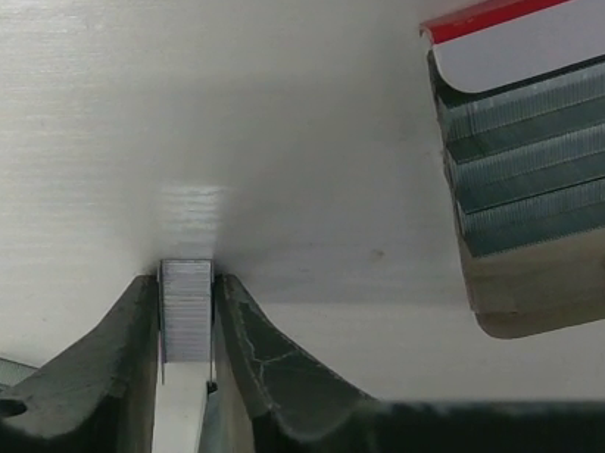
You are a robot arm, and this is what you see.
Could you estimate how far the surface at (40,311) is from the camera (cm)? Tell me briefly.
Its depth is about 15.0 centimeters.
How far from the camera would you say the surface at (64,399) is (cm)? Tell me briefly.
7.3 centimeters or so.
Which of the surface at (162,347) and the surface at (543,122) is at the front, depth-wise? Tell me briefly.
The surface at (543,122) is closest.
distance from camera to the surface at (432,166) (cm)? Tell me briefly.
13.6 centimeters from the camera.
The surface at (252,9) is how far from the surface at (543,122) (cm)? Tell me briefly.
That's roughly 5.7 centimeters.
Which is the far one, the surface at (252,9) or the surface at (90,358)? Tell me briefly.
I'd go with the surface at (252,9).
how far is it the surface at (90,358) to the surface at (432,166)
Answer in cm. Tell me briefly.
7.9 centimeters or so.
